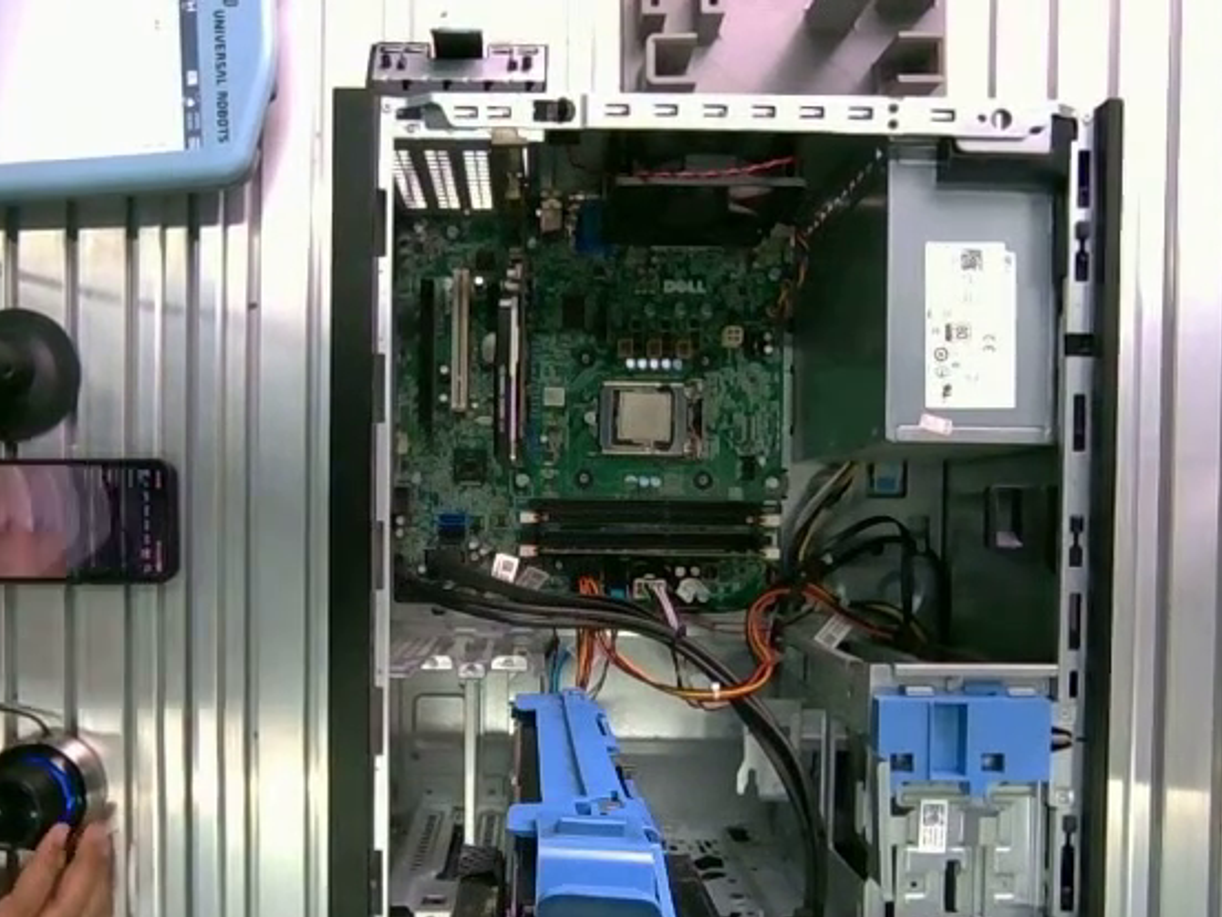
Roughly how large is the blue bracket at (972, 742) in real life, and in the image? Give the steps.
Real span ~ 8.2 cm
Opposite edges: (875, 742), (1050, 742)
Span in pixels = 1050 - 875 = 175 px
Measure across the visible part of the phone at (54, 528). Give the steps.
Real span ~ 7.6 cm
Opposite edges: (54, 461), (54, 581)
Span in pixels = 581 - 461 = 120 px
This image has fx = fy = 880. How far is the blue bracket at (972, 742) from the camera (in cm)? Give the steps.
Distance from the camera = focal length * real span / span in pixels = 880 * 8.2 / 175 = 41.2 cm
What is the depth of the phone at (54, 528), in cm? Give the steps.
Distance from the camera = focal length * real span / span in pixels = 880 * 7.6 / 120 = 55.7 cm
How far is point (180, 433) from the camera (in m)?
0.57
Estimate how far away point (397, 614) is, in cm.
55.9
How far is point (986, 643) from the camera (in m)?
0.49
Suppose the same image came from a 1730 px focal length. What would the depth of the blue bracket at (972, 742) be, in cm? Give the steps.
Distance from the camera = focal length * real span / span in pixels = 1730 * 8.2 / 175 = 81.1 cm
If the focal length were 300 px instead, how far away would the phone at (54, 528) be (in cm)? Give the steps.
Distance from the camera = focal length * real span / span in pixels = 300 * 7.6 / 120 = 19.0 cm
